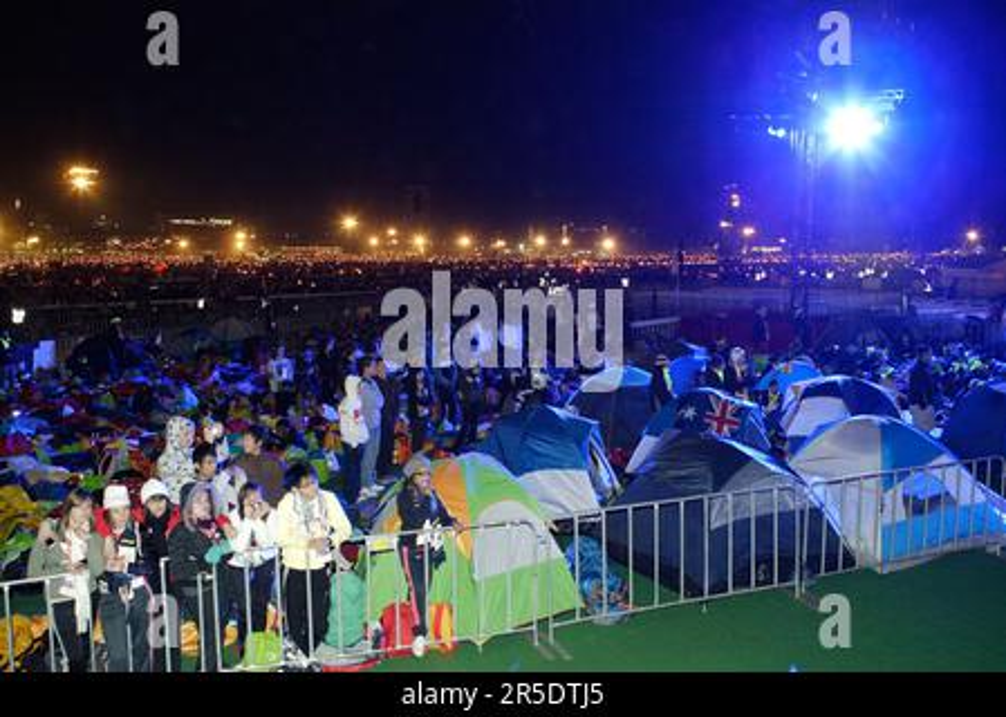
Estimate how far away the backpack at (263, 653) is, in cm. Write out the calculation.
Endpoints: (240, 662), (282, 662)
Actual size: about 27.8 cm
Apparent size = 282 - 240 = 42 px
Focal length: about 950 px
Distance = focal length * actual size / apparent size = 950 * 27.8 / 42 = 628.8 cm
